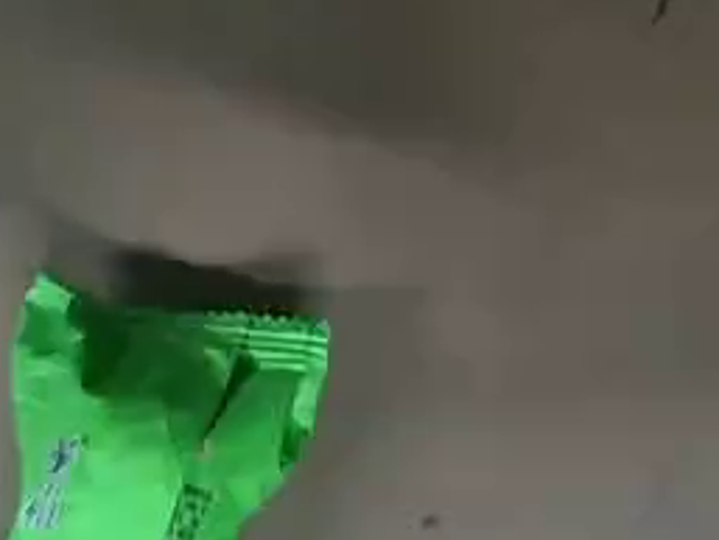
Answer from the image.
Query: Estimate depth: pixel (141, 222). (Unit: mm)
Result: 223 millimeters
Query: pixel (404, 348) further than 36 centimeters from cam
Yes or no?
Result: no
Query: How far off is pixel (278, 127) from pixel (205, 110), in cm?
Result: 1.5 centimeters
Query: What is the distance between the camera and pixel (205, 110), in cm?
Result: 22.4 centimeters
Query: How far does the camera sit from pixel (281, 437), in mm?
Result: 197 millimeters
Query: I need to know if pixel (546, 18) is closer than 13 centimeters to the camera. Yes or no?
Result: no
